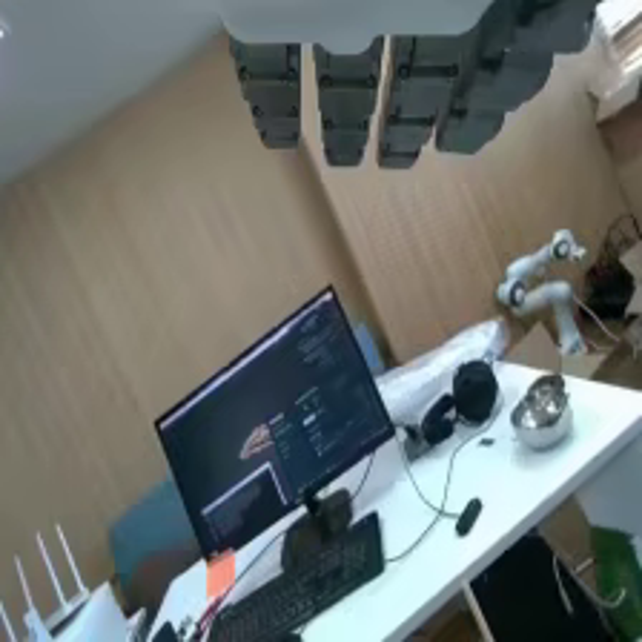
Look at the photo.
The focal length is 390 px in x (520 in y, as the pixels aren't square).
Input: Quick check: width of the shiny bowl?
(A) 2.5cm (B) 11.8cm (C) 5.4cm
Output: B
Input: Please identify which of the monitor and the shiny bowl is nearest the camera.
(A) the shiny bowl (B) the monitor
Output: A
